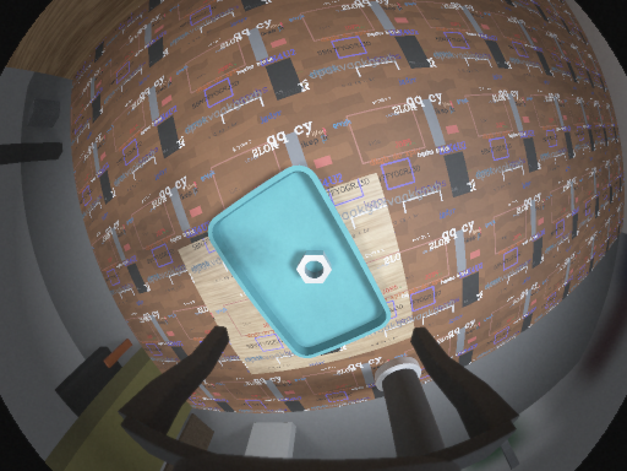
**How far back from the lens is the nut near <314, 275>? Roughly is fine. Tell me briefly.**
Close to 11 inches.

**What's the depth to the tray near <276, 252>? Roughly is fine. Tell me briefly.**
Depth: 11 inches.

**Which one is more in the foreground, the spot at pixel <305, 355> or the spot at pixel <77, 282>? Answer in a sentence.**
The spot at pixel <305, 355> sits closer.

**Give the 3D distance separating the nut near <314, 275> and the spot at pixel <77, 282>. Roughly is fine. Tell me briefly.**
Best guess: 110 inches.

